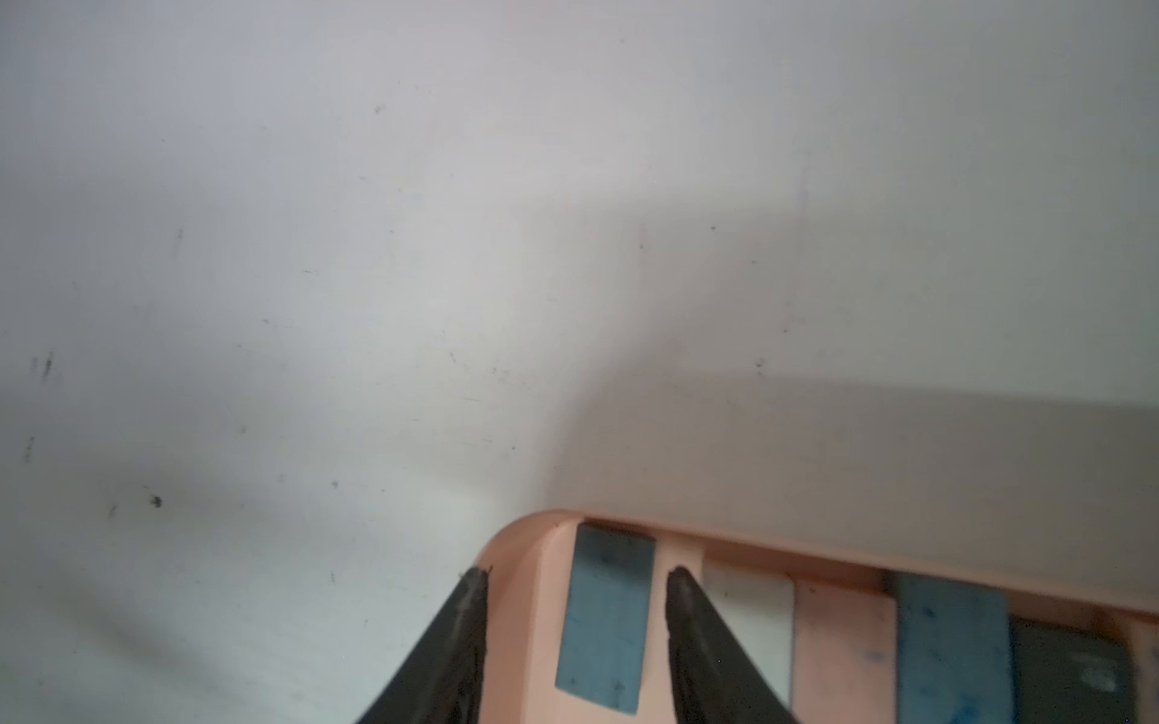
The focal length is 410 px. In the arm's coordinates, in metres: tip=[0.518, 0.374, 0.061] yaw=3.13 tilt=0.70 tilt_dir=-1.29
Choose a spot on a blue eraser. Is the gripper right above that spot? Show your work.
Blue eraser: pixel (606, 615)
Spot straight below the gripper: (601, 557)
Gap right in the picture ≈ 0.001 m
Gap up in the picture ≈ -0.016 m
Picture right, in the arm's axes = (cos(yaw), sin(yaw)) = (cos(3.13), sin(3.13)) = (-1.000, 0.012)
Picture up, in the arm's axes = (-sin(yaw), cos(yaw)) = (-0.012, -1.000)
Move = gap right * picture right + gap up * picture up = 0.001 * (-1.000, 0.012) + (-0.016) * (-0.012, -1.000) = (-0.001, 0.016) m
New position = tip + move = (0.518, 0.374) + (-0.001, 0.016) = (0.517, 0.390) m
Distance to move = sqrt((-0.001)^2 + 0.016^2) = 0.016 m
Lined up (within 0.02 m)? 0.016 < 0.02, so yes
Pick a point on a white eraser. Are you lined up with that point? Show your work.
White eraser: pixel (749, 622)
Spot straight below the gripper: (601, 557)
Gap right in the picture ≈ 0.042 m
Gap up in the picture ≈ -0.015 m
Picture right, in the arm's axes = (cos(yaw), sin(yaw)) = (cos(3.13), sin(3.13)) = (-1.000, 0.012)
Picture up, in the arm's axes = (-sin(yaw), cos(yaw)) = (-0.012, -1.000)
Move = gap right * picture right + gap up * picture up = 0.042 * (-1.000, 0.012) + (-0.015) * (-0.012, -1.000) = (-0.042, 0.016) m
New position = tip + move = (0.518, 0.374) + (-0.042, 0.016) = (0.476, 0.390) m
Distance to move = sqrt((-0.042)^2 + 0.016^2) = 0.045 m
Lined up (within 0.02 m)? 0.045 >= 0.02, so no
